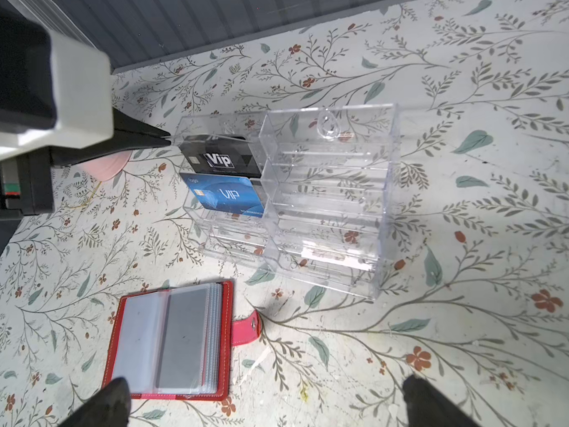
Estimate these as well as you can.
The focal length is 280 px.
- Is the red card holder at (224, 355) more than 10 centimeters from the gripper's fingertips in a straight line?
= Yes
- On the screen, to get to the red card holder at (224, 355), which vertical direction does the blue card at (227, 194) need to take?
= down
- If we want the gripper farther from the blue card at (227, 194), do we nudge it right or left?
= right
